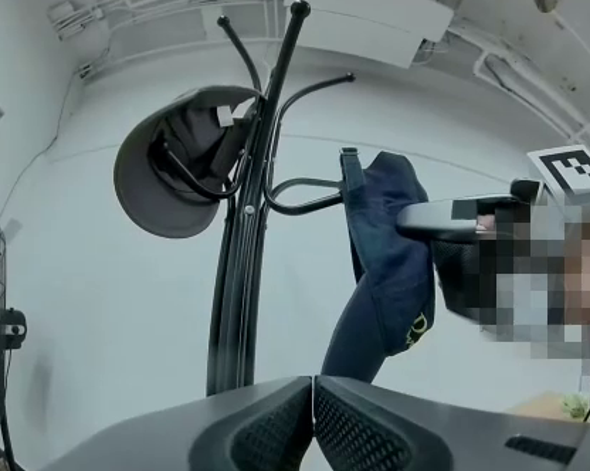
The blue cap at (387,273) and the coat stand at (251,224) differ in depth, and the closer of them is the blue cap.
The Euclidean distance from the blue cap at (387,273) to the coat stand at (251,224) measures 7 inches.
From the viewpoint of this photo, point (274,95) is 15 inches away.
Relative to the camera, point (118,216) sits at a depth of 37 inches.
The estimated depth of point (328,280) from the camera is 33 inches.
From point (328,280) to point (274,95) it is 26 inches.
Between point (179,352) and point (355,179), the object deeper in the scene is point (179,352).
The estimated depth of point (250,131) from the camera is 13 inches.
